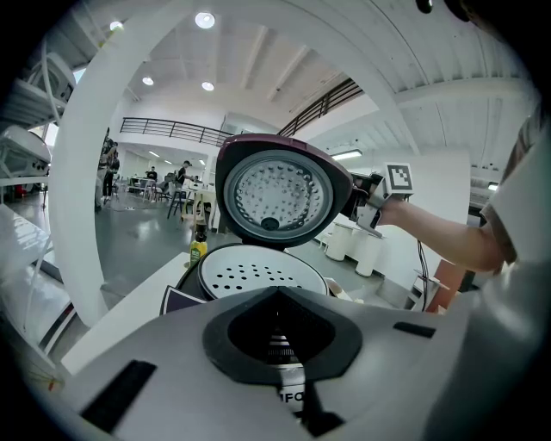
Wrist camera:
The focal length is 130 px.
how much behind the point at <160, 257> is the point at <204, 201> 1.10 m.
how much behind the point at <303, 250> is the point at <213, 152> 2.45 m.
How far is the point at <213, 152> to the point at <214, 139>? 0.98 m.
